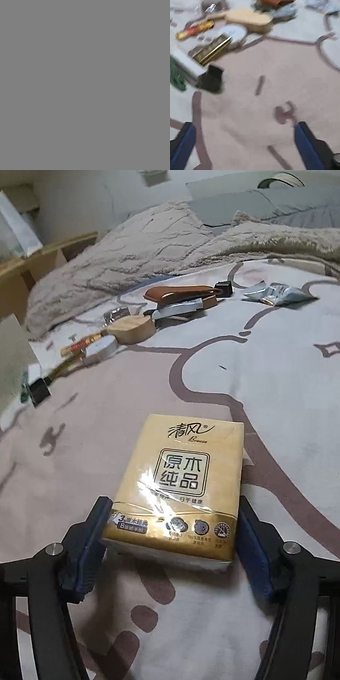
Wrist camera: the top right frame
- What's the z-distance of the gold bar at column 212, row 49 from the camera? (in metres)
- Around 0.258m
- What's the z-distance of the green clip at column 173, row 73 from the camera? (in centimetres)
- Around 22.1cm
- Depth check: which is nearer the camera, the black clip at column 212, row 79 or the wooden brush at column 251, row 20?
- The black clip
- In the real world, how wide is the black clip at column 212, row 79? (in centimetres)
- Around 3.2cm
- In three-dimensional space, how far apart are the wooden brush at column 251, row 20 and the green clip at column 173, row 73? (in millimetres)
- Around 170mm
